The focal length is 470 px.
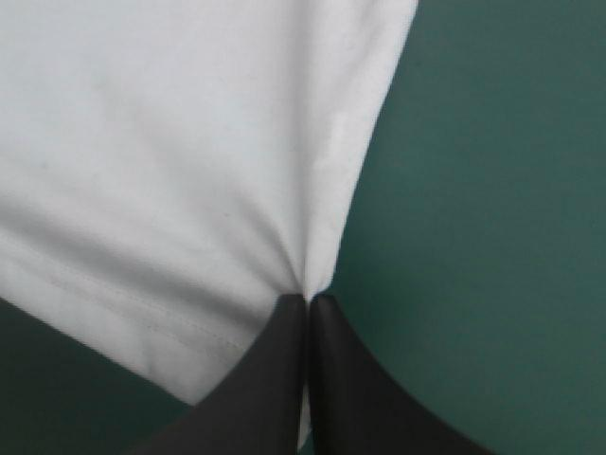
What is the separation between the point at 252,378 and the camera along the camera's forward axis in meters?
0.080

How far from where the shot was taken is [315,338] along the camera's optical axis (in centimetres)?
9.9

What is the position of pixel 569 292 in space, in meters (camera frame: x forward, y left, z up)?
(0.242, -0.137, -0.044)

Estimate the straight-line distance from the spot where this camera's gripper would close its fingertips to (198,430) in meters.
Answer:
0.060

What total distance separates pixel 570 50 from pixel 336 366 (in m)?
0.242

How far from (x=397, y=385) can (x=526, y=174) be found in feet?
0.663

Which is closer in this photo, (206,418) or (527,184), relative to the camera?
(206,418)

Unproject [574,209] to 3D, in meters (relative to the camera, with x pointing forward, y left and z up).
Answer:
(0.245, -0.141, -0.002)

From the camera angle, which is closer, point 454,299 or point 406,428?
point 406,428

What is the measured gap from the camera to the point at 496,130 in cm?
25.0

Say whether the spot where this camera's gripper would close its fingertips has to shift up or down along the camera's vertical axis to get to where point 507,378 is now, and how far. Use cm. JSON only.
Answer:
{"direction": "down", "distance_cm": 5.6}

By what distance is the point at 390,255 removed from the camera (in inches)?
9.82

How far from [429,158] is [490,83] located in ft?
0.170

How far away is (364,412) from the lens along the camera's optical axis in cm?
7.0

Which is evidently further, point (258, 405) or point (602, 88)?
point (602, 88)

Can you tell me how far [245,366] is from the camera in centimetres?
8.4

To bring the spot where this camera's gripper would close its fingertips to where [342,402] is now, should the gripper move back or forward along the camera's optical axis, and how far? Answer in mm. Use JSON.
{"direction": "back", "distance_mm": 49}

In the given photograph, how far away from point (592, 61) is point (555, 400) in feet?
0.580

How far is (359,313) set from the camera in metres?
0.248

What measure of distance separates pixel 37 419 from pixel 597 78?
0.350m

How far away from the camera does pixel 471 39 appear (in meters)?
0.255

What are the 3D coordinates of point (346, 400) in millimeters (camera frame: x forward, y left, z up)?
(74, -7, -31)

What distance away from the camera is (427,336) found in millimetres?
245

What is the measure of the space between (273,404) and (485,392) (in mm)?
206

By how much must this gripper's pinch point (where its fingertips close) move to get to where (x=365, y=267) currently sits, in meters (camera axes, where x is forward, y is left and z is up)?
(0.128, -0.032, -0.001)
